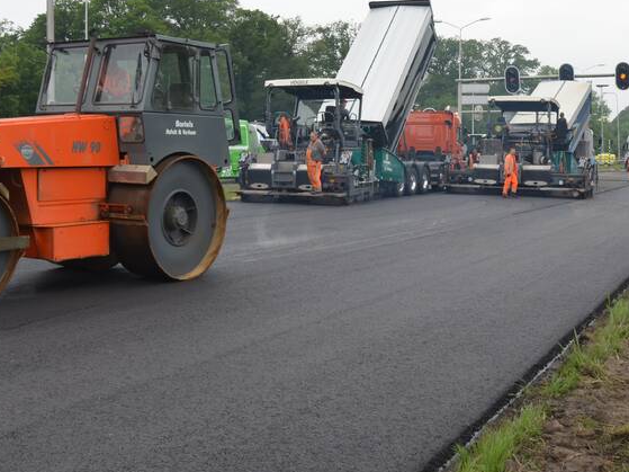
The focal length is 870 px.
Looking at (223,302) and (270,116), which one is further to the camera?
(270,116)

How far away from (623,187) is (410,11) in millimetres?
14641

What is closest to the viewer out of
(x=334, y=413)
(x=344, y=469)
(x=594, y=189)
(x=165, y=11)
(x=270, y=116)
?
(x=344, y=469)

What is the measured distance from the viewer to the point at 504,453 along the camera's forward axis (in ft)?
13.3

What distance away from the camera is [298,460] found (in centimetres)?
421

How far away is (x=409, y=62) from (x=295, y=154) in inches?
150

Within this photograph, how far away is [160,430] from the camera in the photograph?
4.60 meters

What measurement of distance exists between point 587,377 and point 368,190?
55.2 feet

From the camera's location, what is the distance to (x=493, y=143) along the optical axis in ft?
89.9

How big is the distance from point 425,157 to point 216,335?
22356mm

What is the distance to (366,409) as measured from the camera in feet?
16.3

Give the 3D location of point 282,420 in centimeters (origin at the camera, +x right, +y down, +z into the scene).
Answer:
(-17, 99, 476)

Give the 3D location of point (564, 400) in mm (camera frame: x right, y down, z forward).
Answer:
(1471, 965, 5098)

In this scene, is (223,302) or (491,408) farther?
(223,302)

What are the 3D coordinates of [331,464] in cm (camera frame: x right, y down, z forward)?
(8, 107, 416)

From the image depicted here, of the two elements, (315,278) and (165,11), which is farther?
(165,11)

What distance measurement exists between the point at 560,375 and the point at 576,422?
92cm

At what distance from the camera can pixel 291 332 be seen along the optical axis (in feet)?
22.6

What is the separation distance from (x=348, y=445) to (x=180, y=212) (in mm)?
5034

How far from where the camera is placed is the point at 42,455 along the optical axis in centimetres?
426

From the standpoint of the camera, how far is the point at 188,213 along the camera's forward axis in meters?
9.22

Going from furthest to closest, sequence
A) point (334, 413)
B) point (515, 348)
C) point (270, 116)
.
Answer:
point (270, 116), point (515, 348), point (334, 413)

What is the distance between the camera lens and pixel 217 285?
29.5 ft
